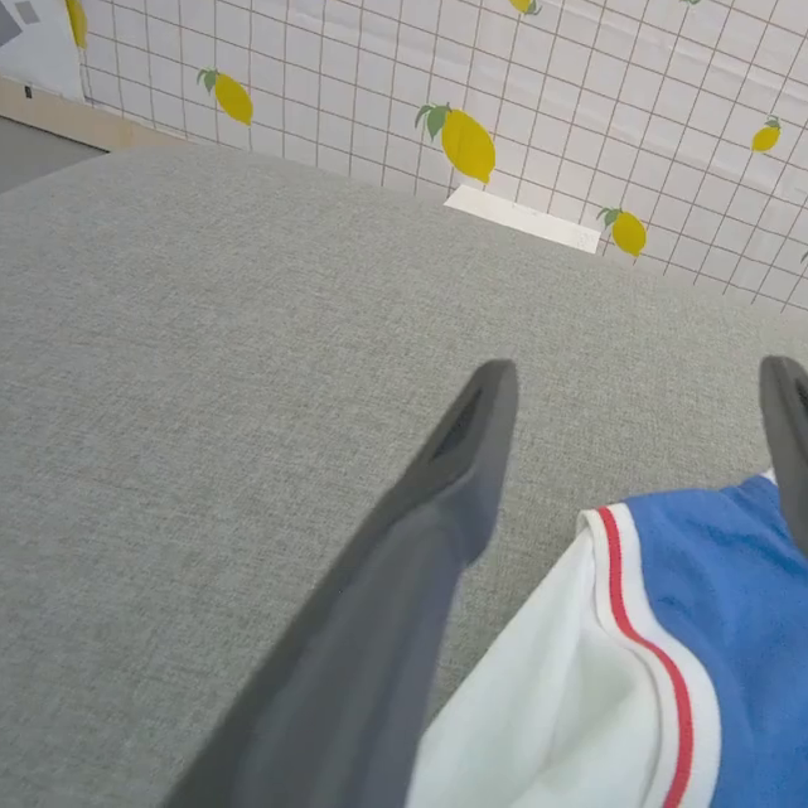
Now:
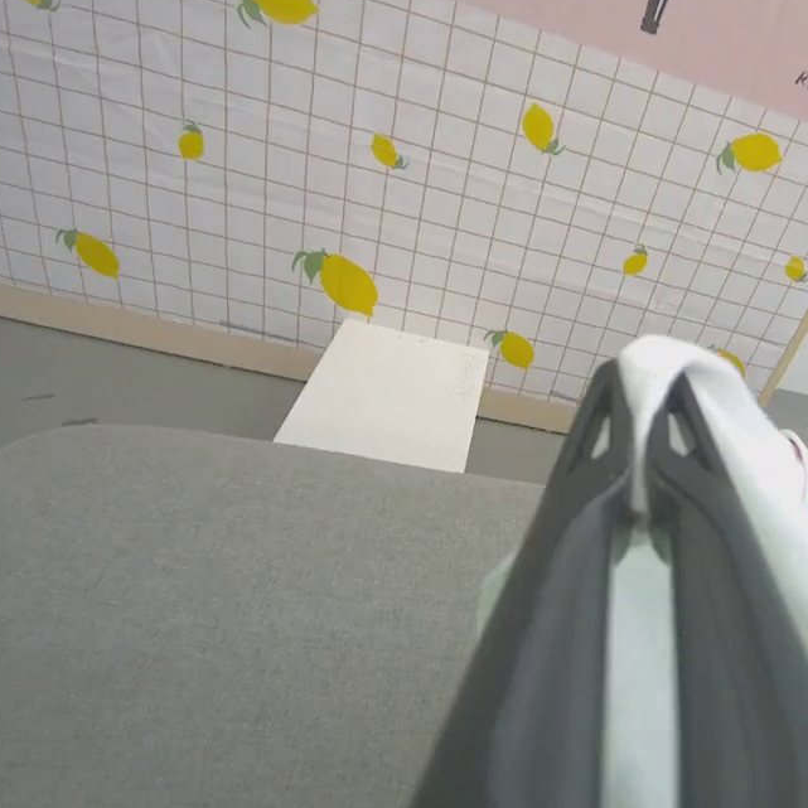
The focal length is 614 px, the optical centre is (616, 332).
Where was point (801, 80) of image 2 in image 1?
out of view
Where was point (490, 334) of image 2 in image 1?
[604, 213]
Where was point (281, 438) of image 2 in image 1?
hidden
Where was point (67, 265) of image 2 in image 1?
[205, 108]
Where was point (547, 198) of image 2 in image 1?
[680, 55]
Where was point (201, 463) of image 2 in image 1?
[328, 178]
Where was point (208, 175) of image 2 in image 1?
[345, 15]
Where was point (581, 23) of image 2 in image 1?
out of view
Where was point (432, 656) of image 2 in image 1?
[567, 350]
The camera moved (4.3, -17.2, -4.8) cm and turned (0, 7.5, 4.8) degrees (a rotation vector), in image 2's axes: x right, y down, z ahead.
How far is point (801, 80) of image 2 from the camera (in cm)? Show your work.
Match in image 1: out of view, so can't triangulate
Depth by eye: about 76.7 cm
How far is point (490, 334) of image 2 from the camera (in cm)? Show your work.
Match in image 1: (604, 213)
Lens distortion: small
Corrected for the turn = (604, 213) rotated by (0, -7.5, -4.8) degrees = (513, 216)
Shift in y = 216 - 334 = -118 px
Pixels from centre = 216 - 332 = -116 px
Depth = (focal length * move down - pixels from centre * move ahead) / shift = (614 * (-17.2) - (-116) * (-4.8)) / (-118) = (-10560.8 - 556.8) / (-118) = -11117.6 / (-118) = 94.2 cm
